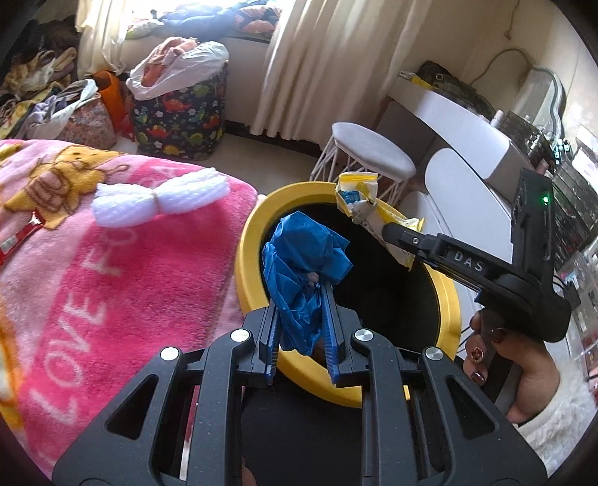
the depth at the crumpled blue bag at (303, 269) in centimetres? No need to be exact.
approximately 11 centimeters
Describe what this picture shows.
A black gripper holds a crumpled blue wrapper over a yellow-rimmed bin beside a bed with a pink blanket, while a hand holds a second black device and bags, a stool and a white dressing table fill the background.
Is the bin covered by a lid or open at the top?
The bin is open at the top.
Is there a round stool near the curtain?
Yes, a round stool with a pale seat stands near the curtain.
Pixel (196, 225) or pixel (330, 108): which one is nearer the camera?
pixel (196, 225)
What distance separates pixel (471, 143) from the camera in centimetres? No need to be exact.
approximately 49 centimeters
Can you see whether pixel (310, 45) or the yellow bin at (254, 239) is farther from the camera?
pixel (310, 45)
